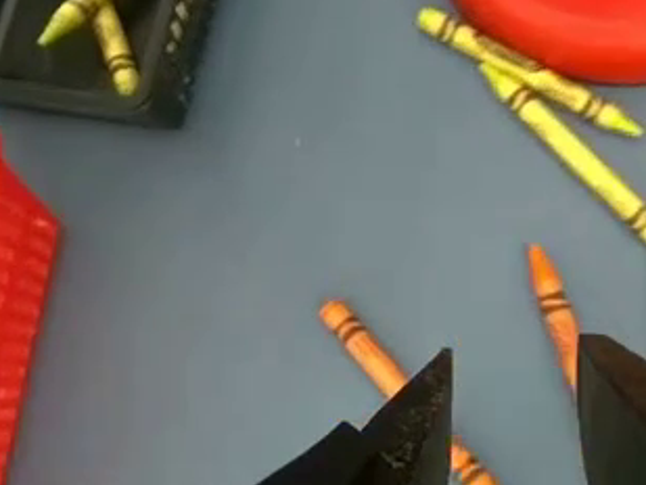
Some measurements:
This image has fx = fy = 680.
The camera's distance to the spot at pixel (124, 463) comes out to 0.241 m.
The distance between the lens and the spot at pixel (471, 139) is 0.243 m.
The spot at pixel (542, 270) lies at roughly 0.221 m from the camera.
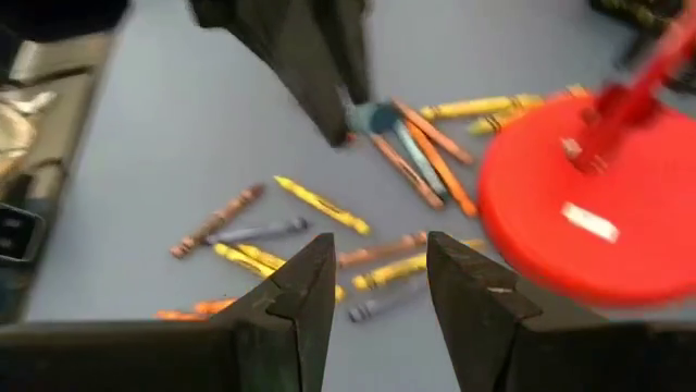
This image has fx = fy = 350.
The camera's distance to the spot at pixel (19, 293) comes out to 0.306 m.
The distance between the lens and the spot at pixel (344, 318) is 0.240 m.
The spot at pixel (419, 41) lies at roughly 0.332 m from the camera.
